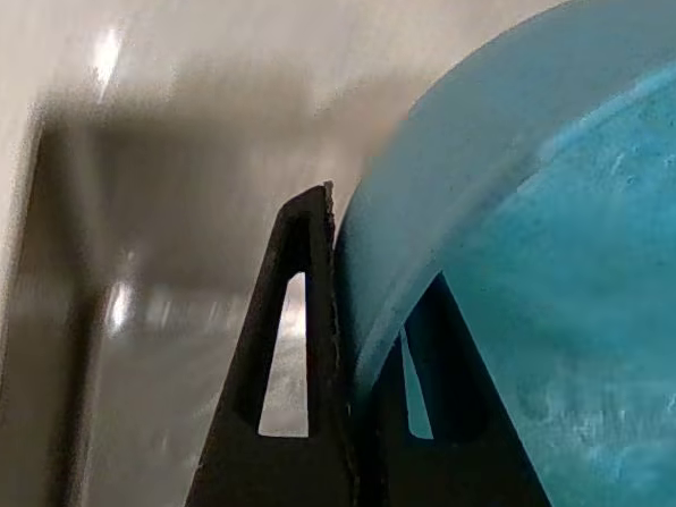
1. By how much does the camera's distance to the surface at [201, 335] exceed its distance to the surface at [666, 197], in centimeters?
29.3
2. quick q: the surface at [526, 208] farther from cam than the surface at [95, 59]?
no
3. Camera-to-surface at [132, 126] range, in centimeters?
26.8
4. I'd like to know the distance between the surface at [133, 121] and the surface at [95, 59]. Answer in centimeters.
2.9
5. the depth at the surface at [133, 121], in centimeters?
26.8
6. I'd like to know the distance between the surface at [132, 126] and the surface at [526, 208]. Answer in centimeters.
17.1
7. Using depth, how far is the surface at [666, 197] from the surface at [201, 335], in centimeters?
33.3
